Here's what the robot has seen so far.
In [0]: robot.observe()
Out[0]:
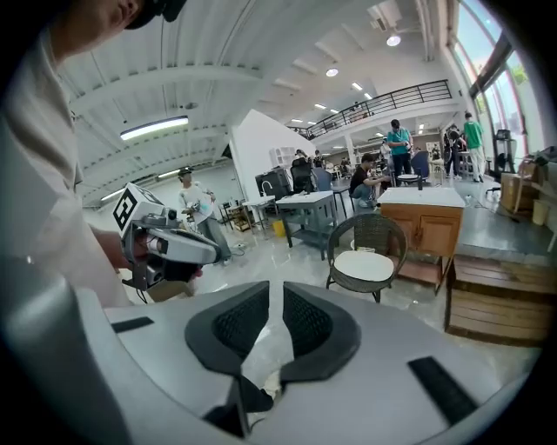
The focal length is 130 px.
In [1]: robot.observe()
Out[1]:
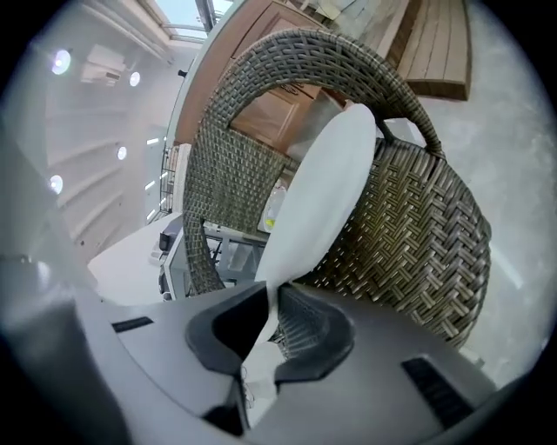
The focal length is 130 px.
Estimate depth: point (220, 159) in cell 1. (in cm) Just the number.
32
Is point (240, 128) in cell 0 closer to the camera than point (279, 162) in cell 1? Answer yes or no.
no
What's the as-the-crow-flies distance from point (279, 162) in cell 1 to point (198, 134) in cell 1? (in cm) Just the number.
23
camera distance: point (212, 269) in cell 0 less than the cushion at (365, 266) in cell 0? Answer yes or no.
no
